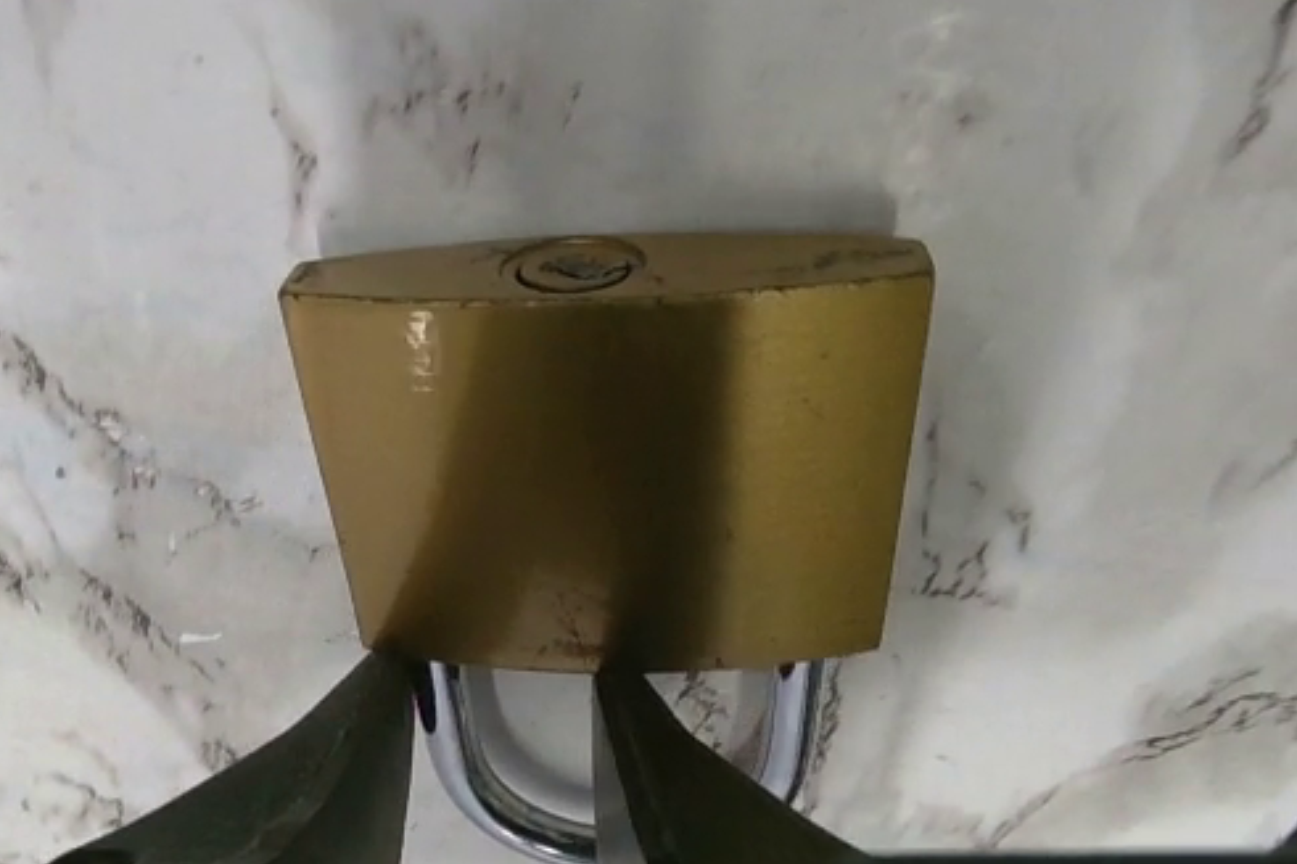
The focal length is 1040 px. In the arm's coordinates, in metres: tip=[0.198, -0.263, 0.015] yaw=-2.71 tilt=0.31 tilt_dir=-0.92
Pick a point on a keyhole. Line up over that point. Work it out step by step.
Keyhole: at (574, 268)
Spot straight below the gripper: (506, 661)
Offset right in the image ≈ 0.009 m
Offset up in the image ≈ 0.063 m
Image right, in the arm's axes = (cos(yaw), sin(yaw)) = (cos(-2.71), sin(-2.71)) = (-0.908, -0.418)
Image up, in the arm's axes = (-sin(yaw), cos(yaw)) = (0.418, -0.908)
Move = offset right * image right + offset up * image up = 0.009 * (-0.908, -0.418) + 0.063 * (0.418, -0.908) = (0.018, -0.061) m
Target = tip + move = (0.198, -0.263) + (0.018, -0.061) = (0.216, -0.324) m
Length of the move = sqrt(0.018^2 + (-0.061)^2) = 0.064 m
Lined up already (within 0.02 m)? 0.064 >= 0.02, so no
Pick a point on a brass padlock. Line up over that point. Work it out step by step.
Brass padlock: at (608, 453)
Spot straight below the gripper: (506, 661)
Offset right in the image ≈ 0.014 m
Offset up in the image ≈ 0.044 m
Image right, in the arm's axes = (cos(yaw), sin(yaw)) = (cos(-2.71), sin(-2.71)) = (-0.908, -0.418)
Image up, in the arm's axes = (-sin(yaw), cos(yaw)) = (0.418, -0.908)
Move = offset right * image right + offset up * image up = 0.014 * (-0.908, -0.418) + 0.044 * (0.418, -0.908) = (0.006, -0.046) m
Target = tip + move = (0.198, -0.263) + (0.006, -0.046) = (0.204, -0.309) m
Length of the move = sqrt(0.006^2 + (-0.046)^2) = 0.046 m
Lined up already (within 0.02 m)? 0.046 >= 0.02, so no
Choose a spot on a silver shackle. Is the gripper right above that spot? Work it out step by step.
Silver shackle: at (490, 793)
Spot straight below the gripper: (506, 661)
Offset right in the image ≈ -0.003 m
Offset up in the image ≈ -0.024 m
Image right, in the arm's axes = (cos(yaw), sin(yaw)) = (cos(-2.71), sin(-2.71)) = (-0.908, -0.418)
Image up, in the arm's axes = (-sin(yaw), cos(yaw)) = (0.418, -0.908)
Move = offset right * image right + offset up * image up = -0.003 * (-0.908, -0.418) + (-0.024) * (0.418, -0.908) = (-0.007, 0.023) m
Target = tip + move = (0.198, -0.263) + (-0.007, 0.023) = (0.191, -0.240) m
Length of the move = sqrt((-0.007)^2 + 0.023^2) = 0.024 m
Lined up (within 0.02 m)? 0.024 >= 0.02, so no
